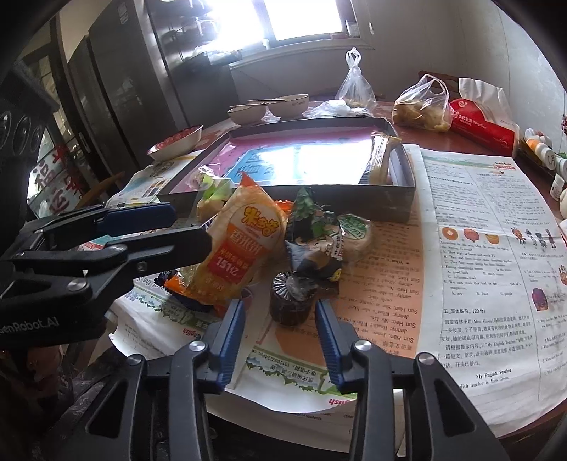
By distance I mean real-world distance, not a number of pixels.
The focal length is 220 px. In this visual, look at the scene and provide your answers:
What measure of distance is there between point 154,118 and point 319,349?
1165mm

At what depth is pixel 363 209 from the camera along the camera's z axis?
0.18m

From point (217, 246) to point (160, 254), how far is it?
0.173ft

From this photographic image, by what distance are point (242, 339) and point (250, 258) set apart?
0.189ft

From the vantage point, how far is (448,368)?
9.2cm

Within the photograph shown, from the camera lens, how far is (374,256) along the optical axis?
167 millimetres

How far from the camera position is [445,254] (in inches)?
5.84

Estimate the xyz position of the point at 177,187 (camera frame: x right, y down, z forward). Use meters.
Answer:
(-0.153, -0.090, 0.287)

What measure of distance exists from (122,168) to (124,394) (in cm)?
156.3

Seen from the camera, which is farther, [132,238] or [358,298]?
[358,298]

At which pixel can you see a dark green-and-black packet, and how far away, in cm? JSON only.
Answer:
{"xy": [319, 227], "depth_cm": 13.6}

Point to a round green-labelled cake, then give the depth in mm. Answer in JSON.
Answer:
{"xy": [356, 232], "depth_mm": 157}

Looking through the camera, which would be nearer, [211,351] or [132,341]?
[211,351]

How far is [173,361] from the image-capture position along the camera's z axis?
6.6cm

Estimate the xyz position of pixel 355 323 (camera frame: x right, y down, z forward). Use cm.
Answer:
(5.0, 5.1, 13.3)

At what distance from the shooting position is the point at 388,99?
0.96m

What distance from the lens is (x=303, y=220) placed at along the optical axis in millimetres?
135

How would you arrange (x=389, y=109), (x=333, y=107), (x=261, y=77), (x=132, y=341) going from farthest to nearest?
1. (x=261, y=77)
2. (x=389, y=109)
3. (x=333, y=107)
4. (x=132, y=341)

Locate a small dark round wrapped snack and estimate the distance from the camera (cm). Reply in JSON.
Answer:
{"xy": [291, 300], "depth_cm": 12.2}

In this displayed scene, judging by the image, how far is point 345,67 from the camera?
0.92 m
